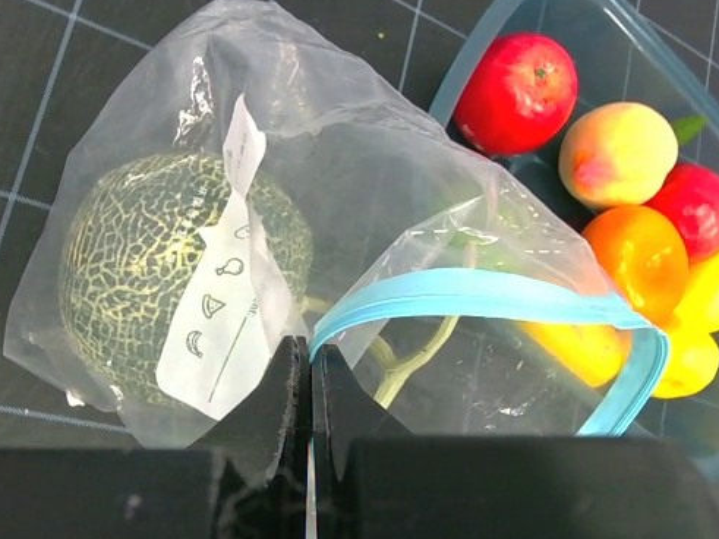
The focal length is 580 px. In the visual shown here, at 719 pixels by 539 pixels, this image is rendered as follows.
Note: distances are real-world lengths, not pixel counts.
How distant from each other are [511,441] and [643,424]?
1.735 feet

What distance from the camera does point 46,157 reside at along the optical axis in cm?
30.1

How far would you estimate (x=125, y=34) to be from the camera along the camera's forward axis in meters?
0.33

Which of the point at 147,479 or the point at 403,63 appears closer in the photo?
the point at 147,479

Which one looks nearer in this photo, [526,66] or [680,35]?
[526,66]

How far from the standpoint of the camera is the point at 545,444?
0.115 feet

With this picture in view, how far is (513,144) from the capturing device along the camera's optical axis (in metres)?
0.40

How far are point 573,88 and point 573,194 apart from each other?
0.262 ft

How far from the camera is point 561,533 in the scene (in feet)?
0.10

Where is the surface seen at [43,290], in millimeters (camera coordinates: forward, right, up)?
(287, -164, -11)

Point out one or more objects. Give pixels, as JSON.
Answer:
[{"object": "clear soft zip-top bag", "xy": [295, 126]}]

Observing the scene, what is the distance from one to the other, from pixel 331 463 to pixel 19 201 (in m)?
0.29

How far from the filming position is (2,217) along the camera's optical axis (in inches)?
11.36

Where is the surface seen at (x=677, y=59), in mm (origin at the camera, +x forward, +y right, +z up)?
(422, 224, 148)

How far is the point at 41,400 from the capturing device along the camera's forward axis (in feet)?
0.95

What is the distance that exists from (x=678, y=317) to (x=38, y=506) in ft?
1.59

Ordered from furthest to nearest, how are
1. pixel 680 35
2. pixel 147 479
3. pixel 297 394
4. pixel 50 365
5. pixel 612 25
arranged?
1. pixel 680 35
2. pixel 612 25
3. pixel 50 365
4. pixel 297 394
5. pixel 147 479

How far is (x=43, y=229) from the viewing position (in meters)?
0.30
